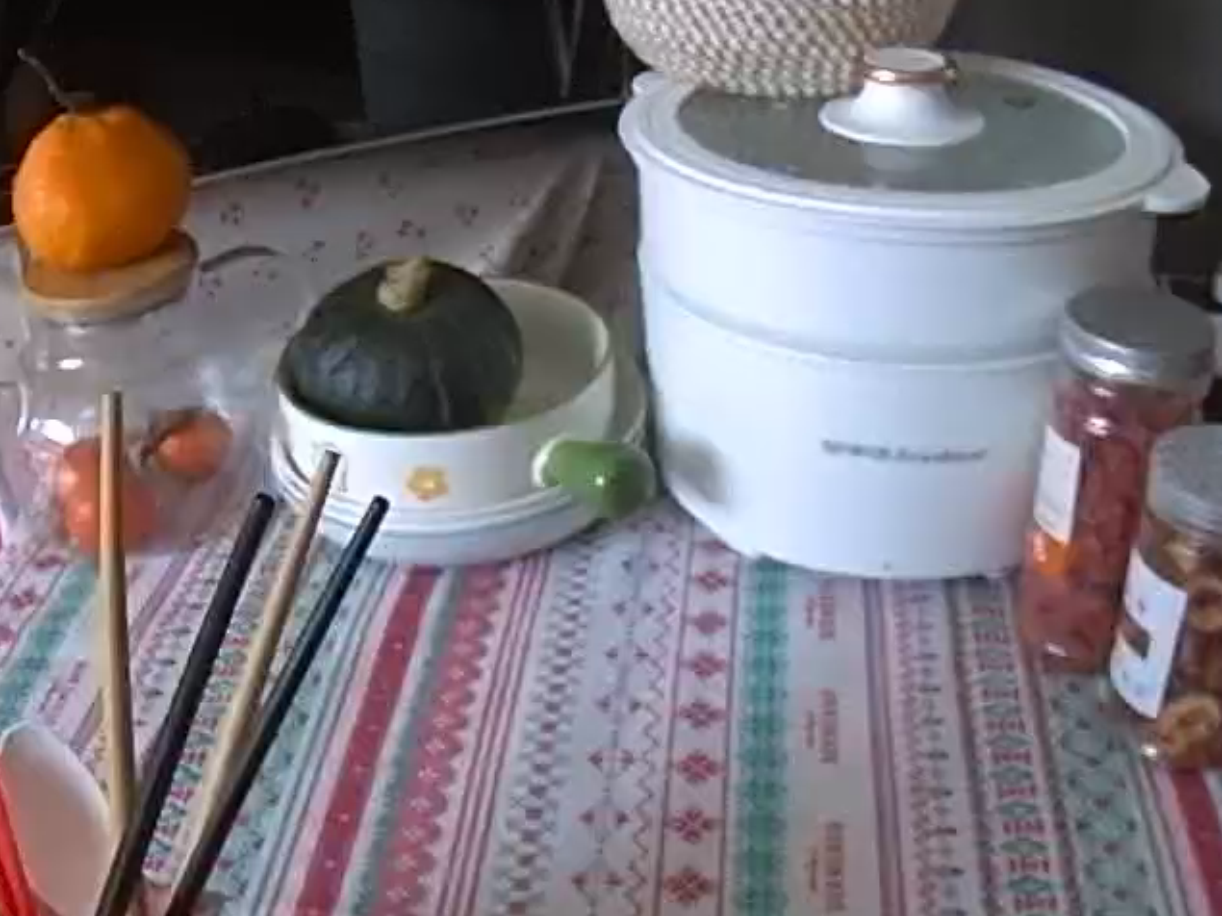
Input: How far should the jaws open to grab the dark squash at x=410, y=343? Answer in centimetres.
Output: ~10.5 cm.
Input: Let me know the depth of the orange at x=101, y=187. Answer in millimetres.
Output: ~557 mm.
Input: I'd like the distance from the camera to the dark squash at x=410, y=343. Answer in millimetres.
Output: ~591 mm.
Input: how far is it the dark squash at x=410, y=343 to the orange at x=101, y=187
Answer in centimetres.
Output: ~15.8 cm.
